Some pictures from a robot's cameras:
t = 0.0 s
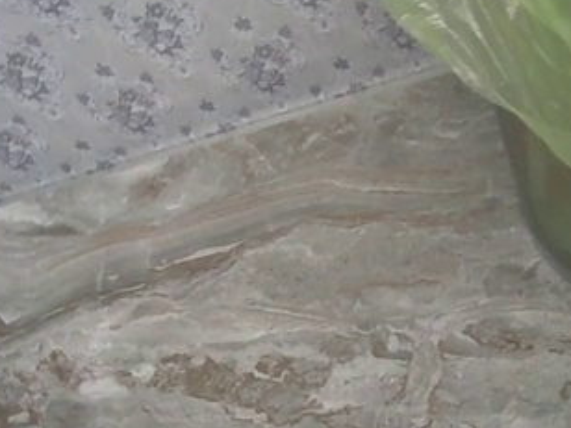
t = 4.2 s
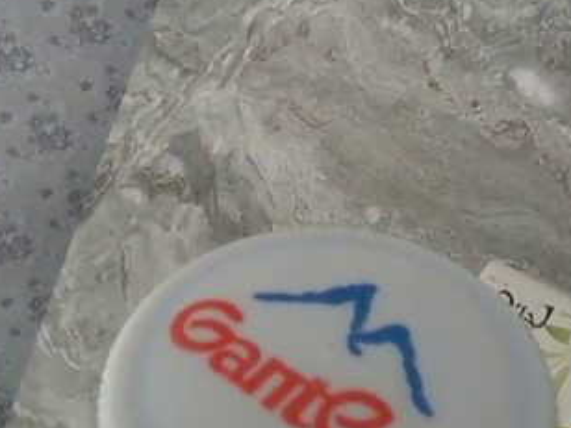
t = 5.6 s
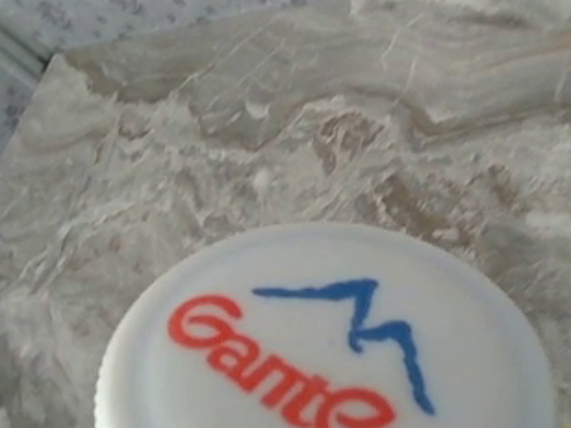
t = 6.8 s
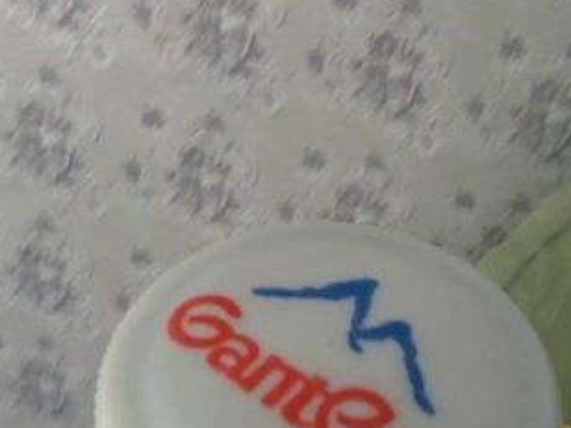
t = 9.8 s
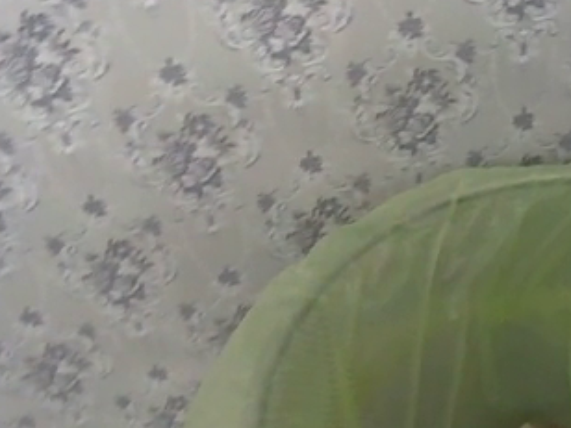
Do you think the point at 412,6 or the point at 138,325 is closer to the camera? The point at 412,6 is nearer the lens.
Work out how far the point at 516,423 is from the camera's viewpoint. The camera is 394 mm from the point at 516,423.
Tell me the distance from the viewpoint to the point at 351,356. Its depth is about 311 mm.
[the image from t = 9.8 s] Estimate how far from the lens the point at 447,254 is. I'd say 327 mm.
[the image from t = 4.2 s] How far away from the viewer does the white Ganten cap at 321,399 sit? The camera is 70 mm from the white Ganten cap at 321,399.
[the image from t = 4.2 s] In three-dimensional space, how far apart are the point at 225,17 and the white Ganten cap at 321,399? I get 555 mm.
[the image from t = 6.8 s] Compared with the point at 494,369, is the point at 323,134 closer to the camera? No.
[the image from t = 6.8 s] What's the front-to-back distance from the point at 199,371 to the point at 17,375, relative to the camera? I'd say 394 mm.
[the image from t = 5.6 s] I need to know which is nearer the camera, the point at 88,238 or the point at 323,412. The point at 323,412, by the look of it.
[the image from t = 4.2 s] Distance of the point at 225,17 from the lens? That's 593 mm.
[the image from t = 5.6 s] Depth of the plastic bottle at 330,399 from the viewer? The depth is 65 mm.
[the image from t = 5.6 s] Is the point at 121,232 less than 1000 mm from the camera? Yes.
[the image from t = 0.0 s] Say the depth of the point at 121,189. That's 595 mm.
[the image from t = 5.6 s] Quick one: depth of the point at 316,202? 486 mm or so.
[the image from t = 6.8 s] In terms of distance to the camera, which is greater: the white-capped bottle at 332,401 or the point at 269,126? Farther: the point at 269,126
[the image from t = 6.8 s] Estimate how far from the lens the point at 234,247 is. Estimated at 83 mm.
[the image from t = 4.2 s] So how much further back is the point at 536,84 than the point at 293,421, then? 290 mm, approximately.
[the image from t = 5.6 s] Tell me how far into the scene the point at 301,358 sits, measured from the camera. Around 68 mm.
